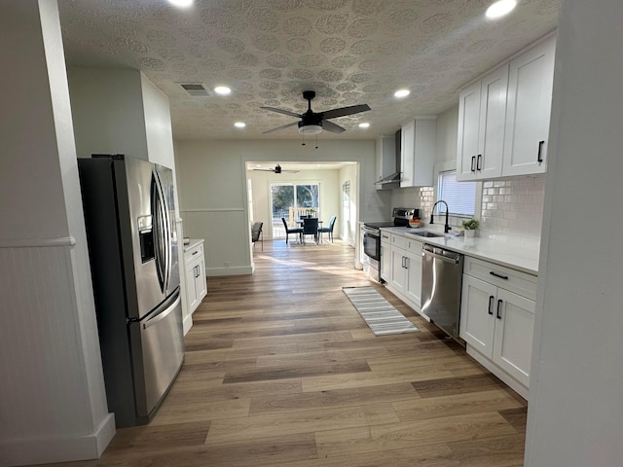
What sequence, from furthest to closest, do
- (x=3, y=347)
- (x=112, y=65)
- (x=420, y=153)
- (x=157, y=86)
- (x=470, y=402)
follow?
1. (x=420, y=153)
2. (x=157, y=86)
3. (x=112, y=65)
4. (x=470, y=402)
5. (x=3, y=347)

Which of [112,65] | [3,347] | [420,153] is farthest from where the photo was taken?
[420,153]

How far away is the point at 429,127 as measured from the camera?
151 inches

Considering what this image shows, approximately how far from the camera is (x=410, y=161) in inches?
158

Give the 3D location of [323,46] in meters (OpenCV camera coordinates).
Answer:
(0.09, -1.38, 2.01)

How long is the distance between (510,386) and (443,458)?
0.91 m

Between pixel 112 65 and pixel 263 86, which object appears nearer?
pixel 112 65

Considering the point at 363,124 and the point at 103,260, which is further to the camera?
the point at 363,124

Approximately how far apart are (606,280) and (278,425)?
70.7 inches

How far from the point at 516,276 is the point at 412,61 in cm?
185

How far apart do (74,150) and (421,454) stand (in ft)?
8.21

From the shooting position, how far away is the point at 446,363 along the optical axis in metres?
2.29

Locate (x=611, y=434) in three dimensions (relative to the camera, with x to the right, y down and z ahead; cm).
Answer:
(55, 37, 50)

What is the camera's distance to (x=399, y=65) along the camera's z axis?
2.31m

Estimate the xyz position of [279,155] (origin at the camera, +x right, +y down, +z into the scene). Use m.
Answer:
(-0.57, -1.42, 4.94)

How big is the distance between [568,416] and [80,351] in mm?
2003

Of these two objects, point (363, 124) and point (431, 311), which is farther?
point (363, 124)

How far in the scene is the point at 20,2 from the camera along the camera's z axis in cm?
125

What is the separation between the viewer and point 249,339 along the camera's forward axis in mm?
2736

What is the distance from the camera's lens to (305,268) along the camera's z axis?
5.47 meters

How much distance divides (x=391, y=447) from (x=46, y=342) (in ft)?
6.42

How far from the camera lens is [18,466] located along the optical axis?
1463mm

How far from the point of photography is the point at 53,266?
1380 millimetres
